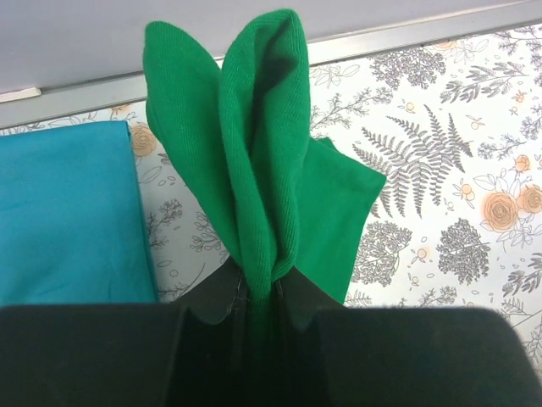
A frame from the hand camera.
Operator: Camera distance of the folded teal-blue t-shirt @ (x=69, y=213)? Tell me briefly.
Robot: Roughly 26.3 centimetres.
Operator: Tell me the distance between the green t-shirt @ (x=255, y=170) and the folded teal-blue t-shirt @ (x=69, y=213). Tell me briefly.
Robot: 22.5 centimetres
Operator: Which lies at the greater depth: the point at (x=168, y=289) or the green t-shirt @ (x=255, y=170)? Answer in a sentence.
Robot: The point at (x=168, y=289) is more distant.
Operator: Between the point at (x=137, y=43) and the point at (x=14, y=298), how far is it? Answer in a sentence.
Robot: My estimate is 21.2 centimetres.
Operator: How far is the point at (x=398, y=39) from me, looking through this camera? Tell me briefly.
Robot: 32.6 centimetres from the camera.
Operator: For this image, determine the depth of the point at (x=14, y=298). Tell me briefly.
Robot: Estimated at 24.4 centimetres.
